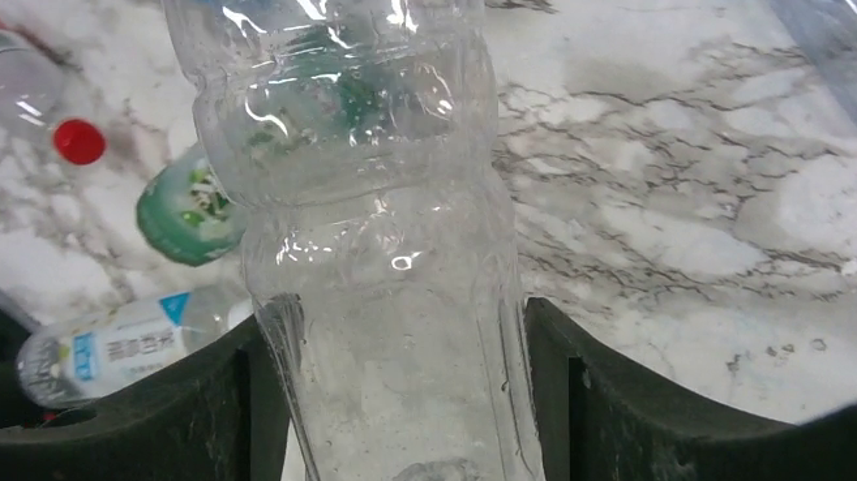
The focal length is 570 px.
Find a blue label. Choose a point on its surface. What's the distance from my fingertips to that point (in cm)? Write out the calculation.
Where the fingertips would meet: pixel (412, 305), depth ≈ 14.9 cm
Blue label: pixel (82, 342), depth ≈ 37.7 cm
Forward = object depth - fingertip depth = 37.7 - 14.9 = 22.8 cm
Right of the fingertips ≈ -23.2 cm
Down from the fingertips ≈ 5.3 cm
Total distance = √(forward² + right² + down²) = √(22.8² + (-23.2)² + 5.3²) = 33.0 cm
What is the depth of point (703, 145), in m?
0.272
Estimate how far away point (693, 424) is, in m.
0.066
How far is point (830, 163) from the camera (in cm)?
25.0
